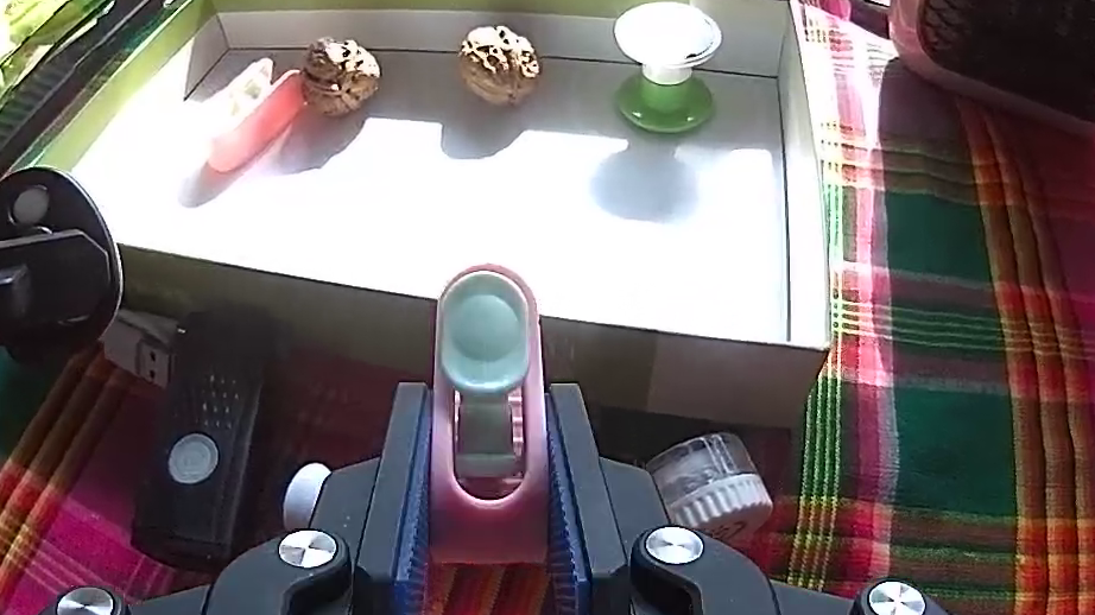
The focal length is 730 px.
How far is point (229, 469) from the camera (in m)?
0.152
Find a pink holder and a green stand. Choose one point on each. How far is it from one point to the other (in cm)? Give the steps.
Pink holder: at (487, 356), depth ≈ 11.6 cm
Green stand: at (665, 109), depth ≈ 24.0 cm
Gap in the image plane ≈ 8.6 cm
Depth gap = 24.0 - 11.6 = 12.4 cm
Total distance = √(gap in the image plane² + depth gap²) = √(8.6² + 12.4²) = 15.1 cm
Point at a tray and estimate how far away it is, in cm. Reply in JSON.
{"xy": [672, 265], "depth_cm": 20.1}
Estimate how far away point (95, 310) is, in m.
0.148
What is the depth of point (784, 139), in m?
0.231
